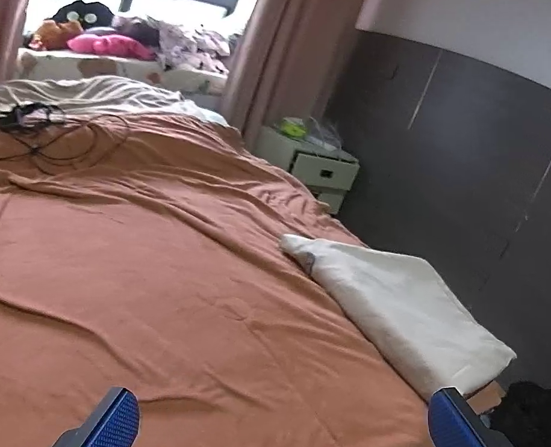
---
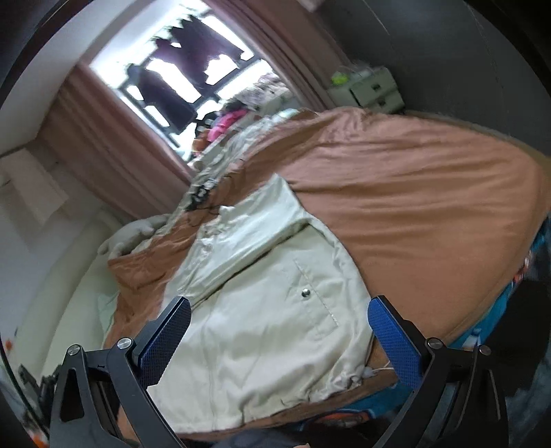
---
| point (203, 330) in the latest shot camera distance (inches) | 16 |
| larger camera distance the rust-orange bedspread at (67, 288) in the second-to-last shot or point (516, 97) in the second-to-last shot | point (516, 97) in the second-to-last shot |
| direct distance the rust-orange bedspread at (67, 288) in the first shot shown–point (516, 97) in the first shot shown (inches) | 66 |
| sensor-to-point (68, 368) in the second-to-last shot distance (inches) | 14 |
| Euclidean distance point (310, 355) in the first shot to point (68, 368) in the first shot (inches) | 13 |
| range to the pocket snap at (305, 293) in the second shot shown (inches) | 13 |
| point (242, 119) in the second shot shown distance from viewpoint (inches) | 62 |
